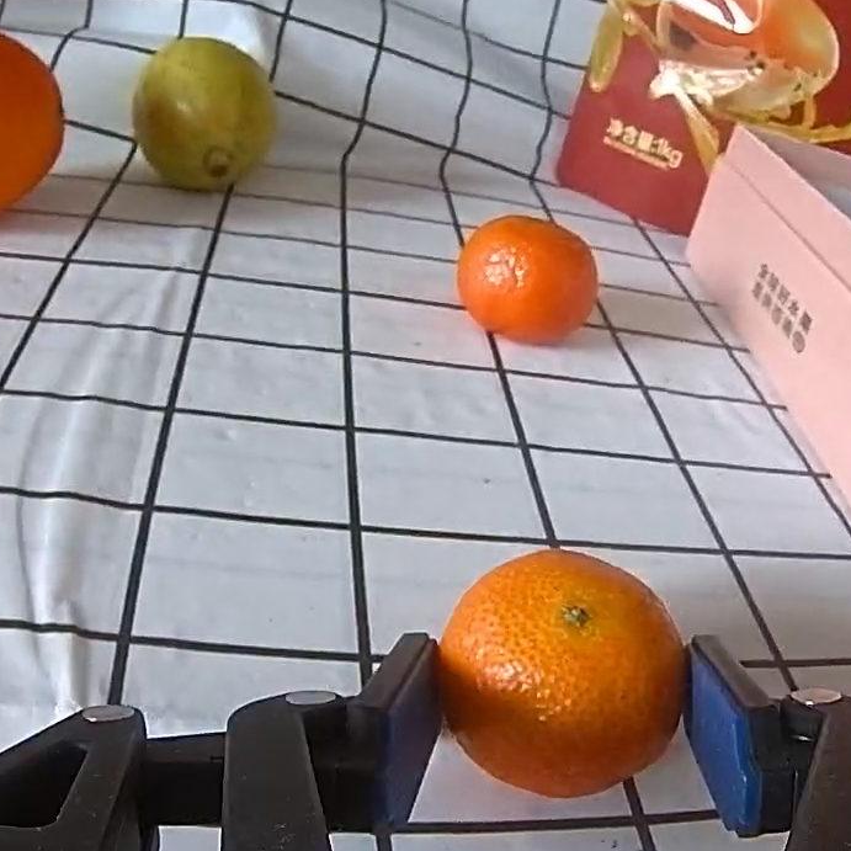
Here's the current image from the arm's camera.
Query: Wider than 0.6 inches? I mean the mandarin located at 562,668. Format: JSON
Result: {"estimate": true}
Query: Can you measure the green fruit located at 206,112 to the mandarin located at 562,668 (inches)? Format: JSON
Result: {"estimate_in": 10.5}
Query: Tell me how far into the scene the mandarin located at 562,668 sits, measured from the camera. (in inches) Format: JSON
Result: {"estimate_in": 5.2}
Query: depth from camera for the green fruit located at 206,112
(in inches) Format: JSON
Result: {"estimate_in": 12.2}
